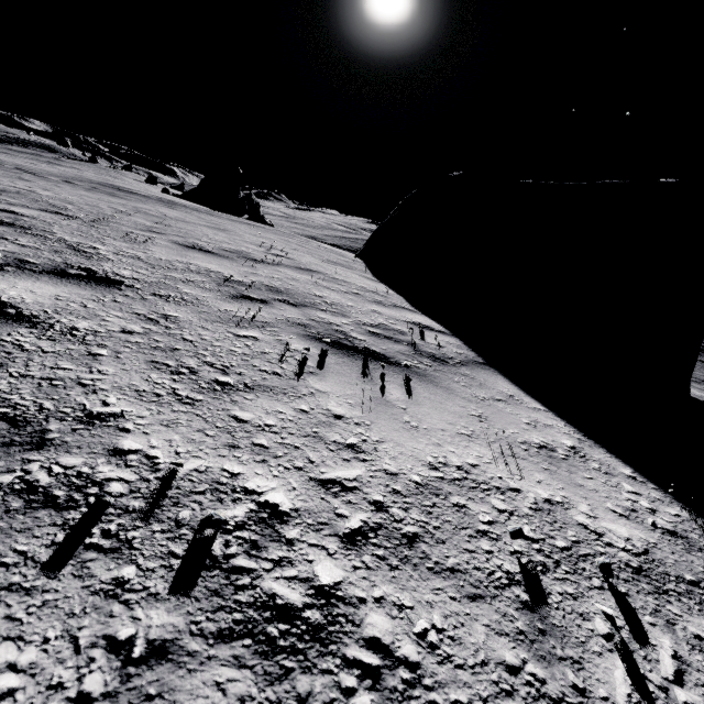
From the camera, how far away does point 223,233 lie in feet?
28.1

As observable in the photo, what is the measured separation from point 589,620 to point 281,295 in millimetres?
3744

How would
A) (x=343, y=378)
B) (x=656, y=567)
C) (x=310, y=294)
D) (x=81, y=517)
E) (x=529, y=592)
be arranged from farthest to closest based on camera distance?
(x=310, y=294), (x=343, y=378), (x=656, y=567), (x=529, y=592), (x=81, y=517)

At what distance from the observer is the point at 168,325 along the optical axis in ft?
7.94

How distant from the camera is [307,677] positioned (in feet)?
2.42

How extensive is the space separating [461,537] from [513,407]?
176cm

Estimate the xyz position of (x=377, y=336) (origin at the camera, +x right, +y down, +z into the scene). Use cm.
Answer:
(27, -17, 366)

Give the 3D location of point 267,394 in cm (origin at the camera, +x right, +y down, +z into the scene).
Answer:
(-45, 22, 187)

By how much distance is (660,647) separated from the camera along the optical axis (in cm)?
106

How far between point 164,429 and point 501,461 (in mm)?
1624

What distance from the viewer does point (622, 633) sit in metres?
1.06

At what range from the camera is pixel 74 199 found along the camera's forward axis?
7809 millimetres

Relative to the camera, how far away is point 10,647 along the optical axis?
0.66 meters

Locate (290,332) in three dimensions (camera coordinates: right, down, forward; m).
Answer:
(-0.52, -0.16, 3.01)

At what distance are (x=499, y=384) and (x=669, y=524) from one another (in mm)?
1633

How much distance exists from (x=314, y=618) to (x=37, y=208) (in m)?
7.51

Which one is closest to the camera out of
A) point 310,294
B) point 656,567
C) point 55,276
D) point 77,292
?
point 656,567

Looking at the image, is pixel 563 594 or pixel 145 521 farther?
pixel 563 594

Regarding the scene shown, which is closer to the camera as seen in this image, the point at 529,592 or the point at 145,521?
the point at 145,521

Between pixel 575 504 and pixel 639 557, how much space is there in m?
0.28

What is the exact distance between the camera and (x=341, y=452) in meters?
1.54

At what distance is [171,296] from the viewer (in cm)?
303

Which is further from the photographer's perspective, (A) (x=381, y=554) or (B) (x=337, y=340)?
(B) (x=337, y=340)
